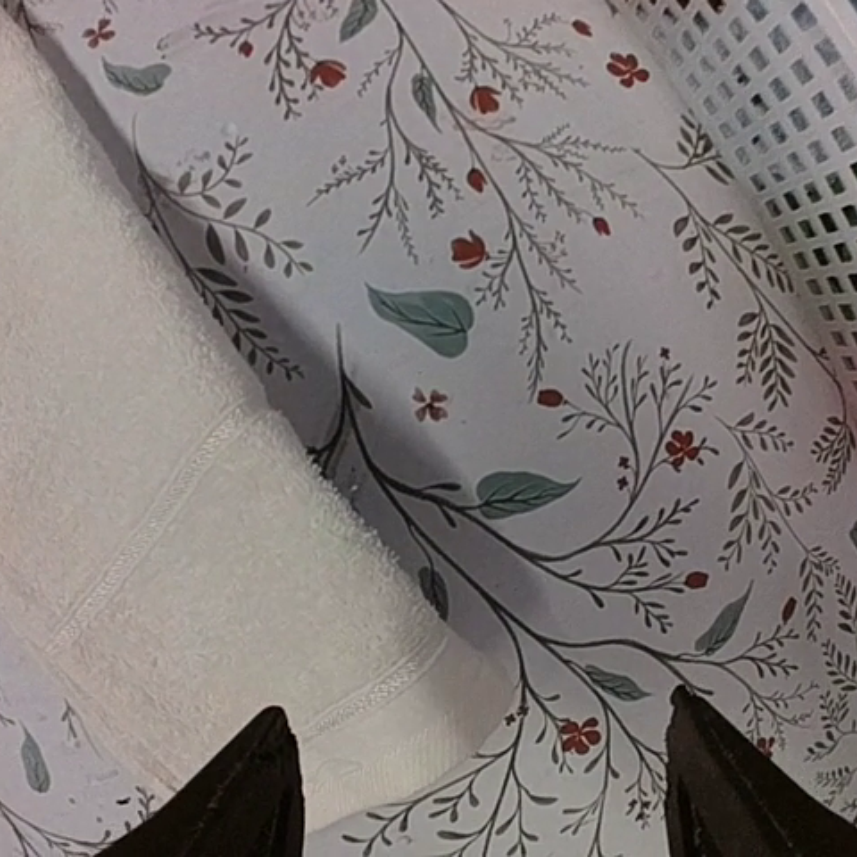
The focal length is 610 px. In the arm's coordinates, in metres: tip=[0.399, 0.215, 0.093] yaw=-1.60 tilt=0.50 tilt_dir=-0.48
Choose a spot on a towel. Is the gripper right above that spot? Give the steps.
Towel: pixel (102, 463)
Spot straight below the gripper: (437, 646)
Error right in the picture ≈ -0.093 m
Error up in the picture ≈ 0.044 m
Picture right, in the arm's axes = (cos(yaw), sin(yaw)) = (cos(-1.60), sin(-1.60)) = (-0.029, -1.000)
Picture up, in the arm's axes = (-sin(yaw), cos(yaw)) = (1.000, -0.029)
Move = error right * picture right + error up * picture up = -0.093 * (-0.029, -1.000) + 0.044 * (1.000, -0.029) = (0.047, 0.092) m
Goal = tip + move = (0.399, 0.215) + (0.047, 0.092) = (0.446, 0.307) m
Distance to move = sqrt(0.047^2 + 0.092^2) = 0.103 m
Lined up (within 0.02 m)? 0.103 >= 0.02, so no
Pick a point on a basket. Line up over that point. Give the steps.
Basket: pixel (788, 81)
Spot straight below the gripper: (437, 646)
Error right in the picture ≈ 0.095 m
Error up in the picture ≈ 0.146 m
Picture right, in the arm's axes = (cos(yaw), sin(yaw)) = (cos(-1.60), sin(-1.60)) = (-0.029, -1.000)
Picture up, in the arm's axes = (-sin(yaw), cos(yaw)) = (1.000, -0.029)
Move = error right * picture right + error up * picture up = 0.095 * (-0.029, -1.000) + 0.146 * (1.000, -0.029) = (0.143, -0.099) m
Goal = tip + move = (0.399, 0.215) + (0.143, -0.099) = (0.542, 0.116) m
Distance to move = sqrt(0.143^2 + (-0.099)^2) = 0.174 m
Lined up before moving (within 0.02 m)? 0.174 >= 0.02, so no
